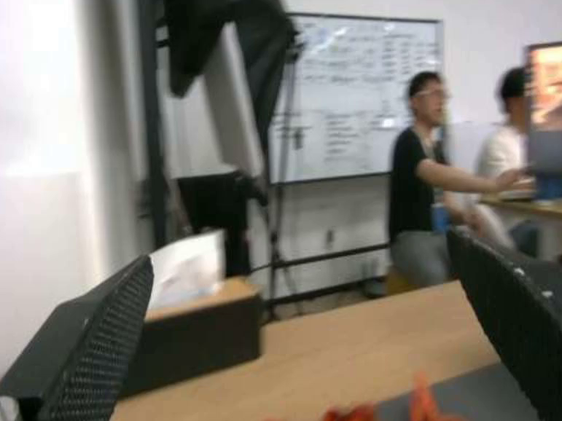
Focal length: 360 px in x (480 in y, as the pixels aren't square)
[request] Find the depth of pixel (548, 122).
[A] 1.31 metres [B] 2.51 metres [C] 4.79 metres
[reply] A
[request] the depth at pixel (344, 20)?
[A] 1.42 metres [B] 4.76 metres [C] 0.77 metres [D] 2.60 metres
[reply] D
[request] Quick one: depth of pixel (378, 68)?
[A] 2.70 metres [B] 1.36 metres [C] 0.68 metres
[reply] A
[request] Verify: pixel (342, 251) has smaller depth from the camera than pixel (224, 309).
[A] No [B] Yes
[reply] A
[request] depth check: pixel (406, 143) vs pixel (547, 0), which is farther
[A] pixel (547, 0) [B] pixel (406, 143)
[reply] A
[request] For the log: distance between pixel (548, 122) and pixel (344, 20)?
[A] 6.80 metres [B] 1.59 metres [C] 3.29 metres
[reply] B
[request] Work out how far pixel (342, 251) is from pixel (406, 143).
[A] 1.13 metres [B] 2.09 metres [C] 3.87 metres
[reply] A
